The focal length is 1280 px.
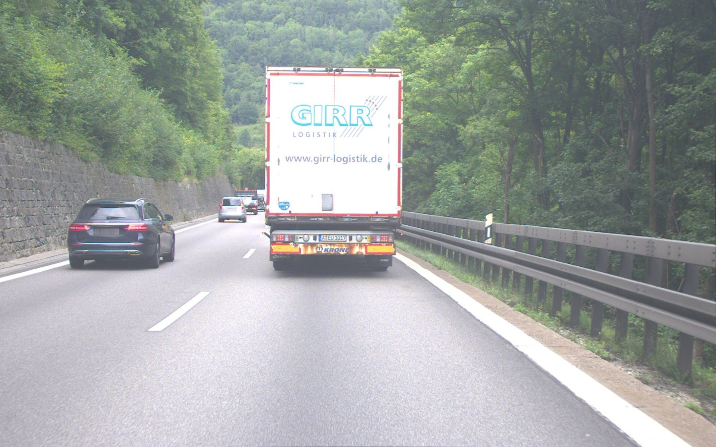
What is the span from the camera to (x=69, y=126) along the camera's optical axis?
38.6 metres

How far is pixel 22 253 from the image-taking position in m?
28.6

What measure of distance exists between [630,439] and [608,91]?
35848 mm

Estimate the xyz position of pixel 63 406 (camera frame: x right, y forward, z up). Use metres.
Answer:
(-2.11, 9.20, -1.34)

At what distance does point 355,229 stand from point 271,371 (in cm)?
1577

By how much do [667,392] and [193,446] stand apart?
181 inches

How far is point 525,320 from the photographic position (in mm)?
15956

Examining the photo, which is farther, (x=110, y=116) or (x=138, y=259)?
(x=110, y=116)

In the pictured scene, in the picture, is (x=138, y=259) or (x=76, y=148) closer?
(x=138, y=259)

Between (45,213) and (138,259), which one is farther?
(45,213)

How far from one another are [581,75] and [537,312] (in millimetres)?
28338

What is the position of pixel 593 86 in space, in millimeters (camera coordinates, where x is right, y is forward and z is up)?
(7836, 42039, 4339)

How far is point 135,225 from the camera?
25.0 metres

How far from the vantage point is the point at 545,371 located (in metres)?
11.2

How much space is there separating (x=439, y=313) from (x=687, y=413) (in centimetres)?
778

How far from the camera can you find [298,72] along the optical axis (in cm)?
2298

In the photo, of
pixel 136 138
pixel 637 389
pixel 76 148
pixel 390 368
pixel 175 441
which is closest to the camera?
pixel 175 441

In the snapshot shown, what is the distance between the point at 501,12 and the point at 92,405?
3305 cm

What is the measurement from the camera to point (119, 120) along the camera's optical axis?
152ft

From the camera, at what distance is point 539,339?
45.0 feet

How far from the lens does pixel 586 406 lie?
30.3 ft

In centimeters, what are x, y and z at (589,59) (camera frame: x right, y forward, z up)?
(847, 4626, 576)

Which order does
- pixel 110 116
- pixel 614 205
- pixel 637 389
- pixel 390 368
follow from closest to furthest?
1. pixel 637 389
2. pixel 390 368
3. pixel 614 205
4. pixel 110 116
